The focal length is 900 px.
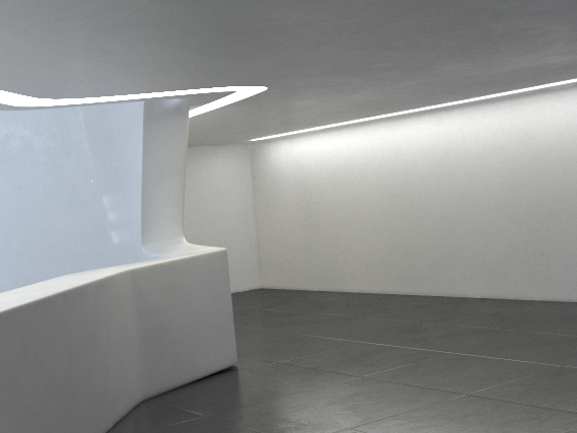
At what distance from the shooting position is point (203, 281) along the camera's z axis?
12.5 metres

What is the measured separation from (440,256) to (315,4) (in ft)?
40.5

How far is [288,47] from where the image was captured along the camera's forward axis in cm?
901

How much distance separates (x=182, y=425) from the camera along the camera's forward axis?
32.4ft

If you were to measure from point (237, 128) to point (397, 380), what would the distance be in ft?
28.3

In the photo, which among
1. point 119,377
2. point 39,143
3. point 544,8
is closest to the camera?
point 544,8

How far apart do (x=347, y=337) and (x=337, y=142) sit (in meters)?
7.21

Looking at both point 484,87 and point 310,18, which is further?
point 484,87

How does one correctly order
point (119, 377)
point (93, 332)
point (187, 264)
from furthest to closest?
point (187, 264)
point (119, 377)
point (93, 332)

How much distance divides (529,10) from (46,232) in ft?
38.3

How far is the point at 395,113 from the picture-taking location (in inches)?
724

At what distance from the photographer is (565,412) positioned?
9118mm

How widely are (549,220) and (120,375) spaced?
931 cm

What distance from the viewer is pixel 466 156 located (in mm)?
18024

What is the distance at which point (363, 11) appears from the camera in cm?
768

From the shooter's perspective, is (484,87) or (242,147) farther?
(242,147)

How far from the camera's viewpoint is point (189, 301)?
12215mm

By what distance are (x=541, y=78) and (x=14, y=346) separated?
32.1 ft

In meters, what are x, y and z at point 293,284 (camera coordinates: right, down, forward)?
(0.12, 1.71, 22.73)

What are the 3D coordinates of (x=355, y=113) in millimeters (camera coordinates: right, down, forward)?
(1293, -2008, 17494)

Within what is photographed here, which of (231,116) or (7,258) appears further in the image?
(7,258)

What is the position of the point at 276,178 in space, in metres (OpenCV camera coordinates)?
(-0.31, -0.96, 22.90)

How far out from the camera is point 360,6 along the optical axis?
7.43 m
